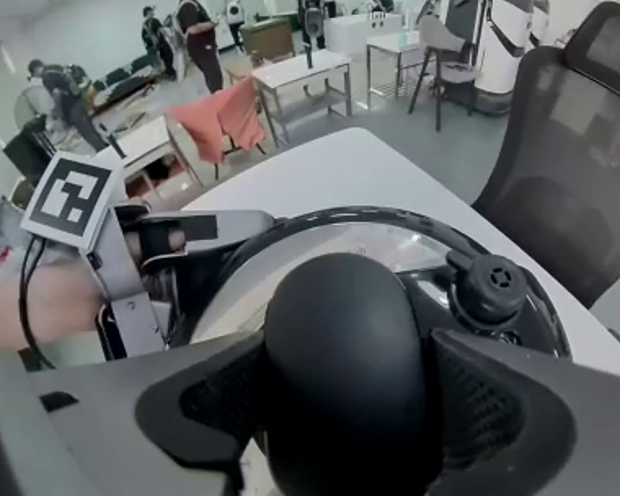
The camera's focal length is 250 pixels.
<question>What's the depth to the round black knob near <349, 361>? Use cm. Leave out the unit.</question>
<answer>7.5</answer>
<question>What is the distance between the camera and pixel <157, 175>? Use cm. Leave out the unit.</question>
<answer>168.2</answer>
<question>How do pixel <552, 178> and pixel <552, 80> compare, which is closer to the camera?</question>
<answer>pixel <552, 80></answer>
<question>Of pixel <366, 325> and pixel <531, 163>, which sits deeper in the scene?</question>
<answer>pixel <531, 163></answer>
